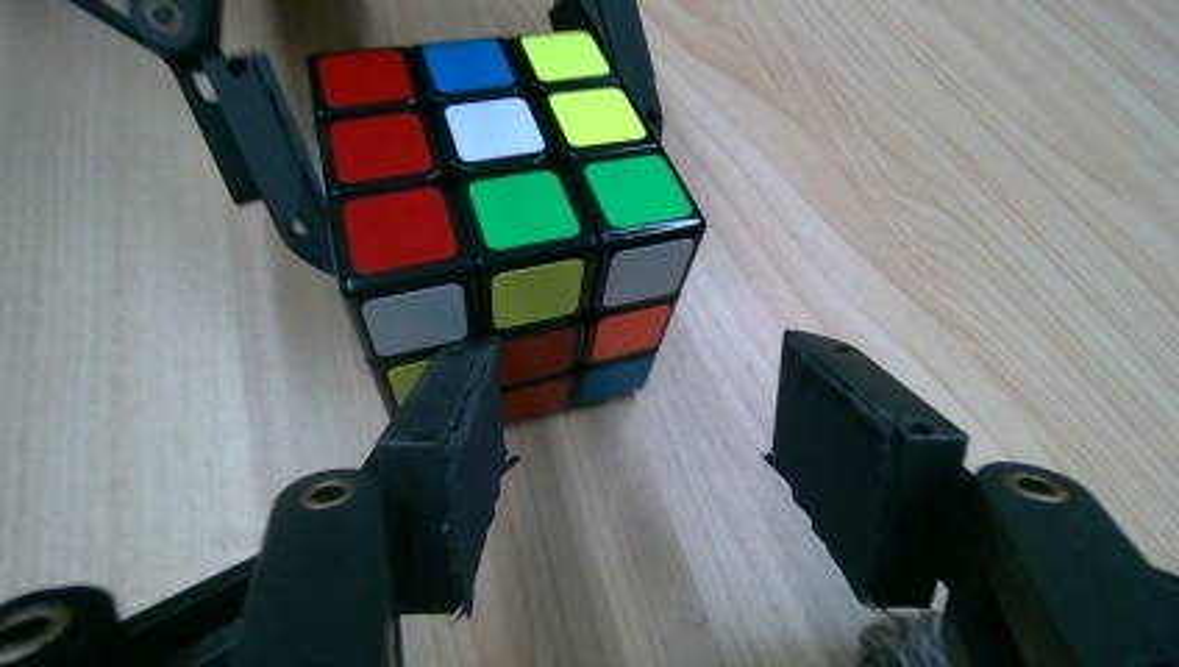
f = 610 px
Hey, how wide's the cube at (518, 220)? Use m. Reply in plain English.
It measures about 0.048 meters.
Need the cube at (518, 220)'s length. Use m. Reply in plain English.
It's 0.075 meters long.
